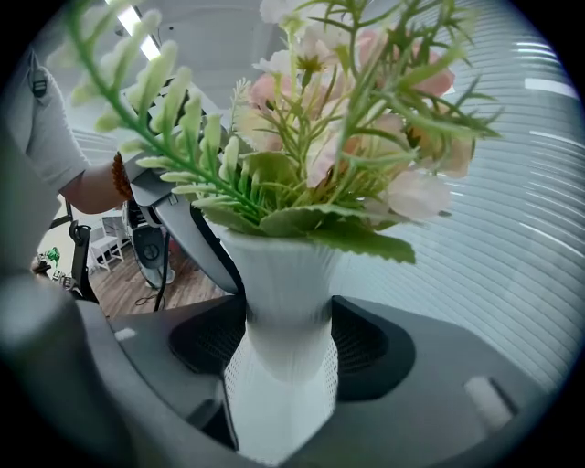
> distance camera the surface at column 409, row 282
Somewhere near 33 centimeters.
